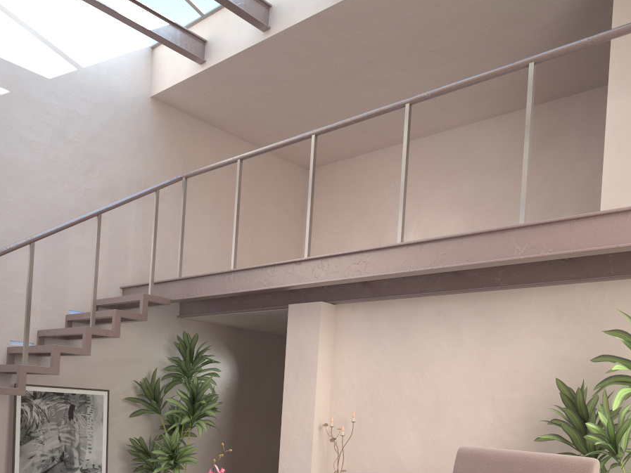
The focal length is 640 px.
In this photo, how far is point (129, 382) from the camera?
656 cm

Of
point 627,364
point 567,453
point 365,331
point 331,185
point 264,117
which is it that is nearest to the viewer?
point 627,364

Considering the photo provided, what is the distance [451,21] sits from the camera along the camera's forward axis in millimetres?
5686

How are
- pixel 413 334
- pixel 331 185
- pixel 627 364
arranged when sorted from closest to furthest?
pixel 627 364
pixel 413 334
pixel 331 185

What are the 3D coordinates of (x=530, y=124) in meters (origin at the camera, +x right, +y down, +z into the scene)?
(1.23, -0.62, 3.91)

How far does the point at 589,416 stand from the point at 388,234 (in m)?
4.37

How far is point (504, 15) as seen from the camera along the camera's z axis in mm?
5548

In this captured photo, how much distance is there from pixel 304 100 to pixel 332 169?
64.0 inches

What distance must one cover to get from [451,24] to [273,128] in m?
2.68

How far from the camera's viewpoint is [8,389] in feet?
15.9

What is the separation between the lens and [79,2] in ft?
22.9

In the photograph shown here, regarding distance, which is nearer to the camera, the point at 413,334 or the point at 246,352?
the point at 413,334

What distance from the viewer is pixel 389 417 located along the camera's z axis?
4894 mm

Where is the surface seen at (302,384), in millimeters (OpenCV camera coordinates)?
(-116, 1242, 5377)

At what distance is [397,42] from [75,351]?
3754 mm

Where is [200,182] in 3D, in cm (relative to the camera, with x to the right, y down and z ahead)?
(-128, -57, 767)

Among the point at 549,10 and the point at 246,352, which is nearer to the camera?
the point at 549,10

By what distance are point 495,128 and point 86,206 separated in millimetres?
4203

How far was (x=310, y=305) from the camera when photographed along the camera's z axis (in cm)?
554

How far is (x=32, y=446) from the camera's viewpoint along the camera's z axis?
5.60 meters

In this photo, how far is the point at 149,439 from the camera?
6282mm

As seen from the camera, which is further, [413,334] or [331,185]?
[331,185]

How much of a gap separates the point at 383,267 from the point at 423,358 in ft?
2.94
